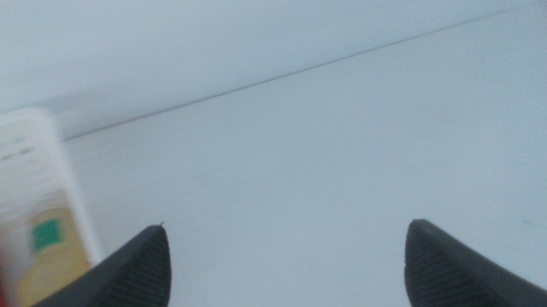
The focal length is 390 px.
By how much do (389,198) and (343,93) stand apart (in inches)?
7.50

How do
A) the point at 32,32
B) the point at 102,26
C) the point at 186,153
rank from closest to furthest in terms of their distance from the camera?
1. the point at 32,32
2. the point at 102,26
3. the point at 186,153

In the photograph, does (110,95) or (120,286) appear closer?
(120,286)

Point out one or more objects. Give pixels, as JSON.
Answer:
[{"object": "juice bottle", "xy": [44, 230]}]

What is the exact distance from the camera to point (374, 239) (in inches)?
18.24

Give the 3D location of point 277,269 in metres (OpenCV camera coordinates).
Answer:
(0.004, 0.130, 0.435)

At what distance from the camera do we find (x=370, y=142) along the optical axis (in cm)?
55.1

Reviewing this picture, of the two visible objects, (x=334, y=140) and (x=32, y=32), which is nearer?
(x=32, y=32)

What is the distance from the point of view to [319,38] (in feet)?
1.81

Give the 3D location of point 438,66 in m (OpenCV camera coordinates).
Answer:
(0.276, -0.145, 0.650)

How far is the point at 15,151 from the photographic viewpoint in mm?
369

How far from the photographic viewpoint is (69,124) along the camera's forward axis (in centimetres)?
47.4

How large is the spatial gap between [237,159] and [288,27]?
0.612 ft

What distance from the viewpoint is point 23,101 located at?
1.380 feet

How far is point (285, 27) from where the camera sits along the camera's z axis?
508 mm

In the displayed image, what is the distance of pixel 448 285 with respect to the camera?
93mm

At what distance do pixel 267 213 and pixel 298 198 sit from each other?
45 mm

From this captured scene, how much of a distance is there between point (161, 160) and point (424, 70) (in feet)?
1.46
